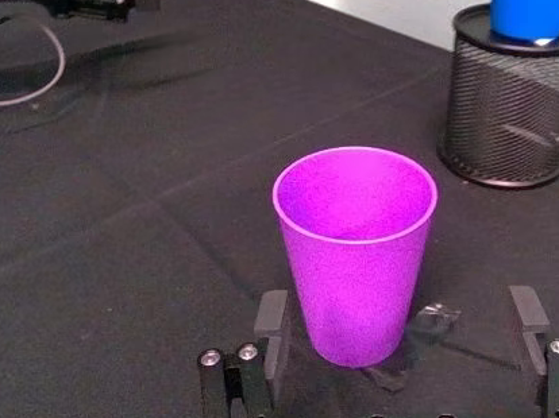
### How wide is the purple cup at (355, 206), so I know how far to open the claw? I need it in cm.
5.3 cm.

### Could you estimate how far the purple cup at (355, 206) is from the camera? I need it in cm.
25.3 cm.

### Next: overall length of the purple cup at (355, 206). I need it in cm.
9.3 cm.

